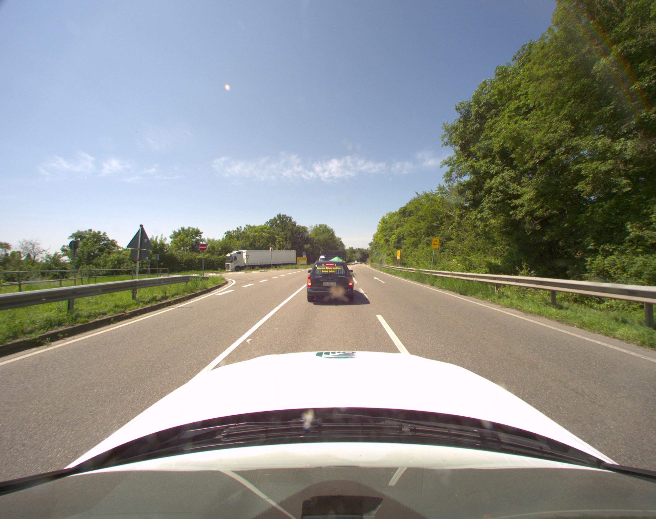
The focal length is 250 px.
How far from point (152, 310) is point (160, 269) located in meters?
47.4

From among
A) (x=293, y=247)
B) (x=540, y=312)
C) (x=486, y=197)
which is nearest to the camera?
(x=540, y=312)

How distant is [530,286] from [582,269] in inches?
160

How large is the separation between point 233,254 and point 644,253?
4743cm

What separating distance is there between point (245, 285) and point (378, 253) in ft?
147

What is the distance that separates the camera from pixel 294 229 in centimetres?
6993

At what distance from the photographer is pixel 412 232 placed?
26958 millimetres

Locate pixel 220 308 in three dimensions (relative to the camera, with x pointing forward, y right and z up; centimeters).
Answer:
(765, -351, -154)

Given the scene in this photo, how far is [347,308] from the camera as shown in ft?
24.6

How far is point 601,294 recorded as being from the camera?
16.3 ft

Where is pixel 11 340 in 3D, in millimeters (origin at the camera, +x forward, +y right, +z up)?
(4328, -5661, -1436)

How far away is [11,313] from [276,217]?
230ft

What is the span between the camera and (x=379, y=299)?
8.88 meters

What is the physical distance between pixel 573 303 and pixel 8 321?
1426cm

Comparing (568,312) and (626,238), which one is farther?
(626,238)

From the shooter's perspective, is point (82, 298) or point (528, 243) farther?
point (528, 243)

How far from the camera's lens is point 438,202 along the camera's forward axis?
2540cm

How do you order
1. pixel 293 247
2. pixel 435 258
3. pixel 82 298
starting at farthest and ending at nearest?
pixel 293 247 > pixel 435 258 > pixel 82 298

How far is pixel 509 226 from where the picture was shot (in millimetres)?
12602

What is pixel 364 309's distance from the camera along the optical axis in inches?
284

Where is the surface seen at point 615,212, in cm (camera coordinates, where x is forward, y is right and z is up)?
(766, 882, 141)

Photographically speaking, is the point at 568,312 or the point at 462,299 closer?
the point at 568,312

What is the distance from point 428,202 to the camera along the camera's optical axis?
78.8 feet
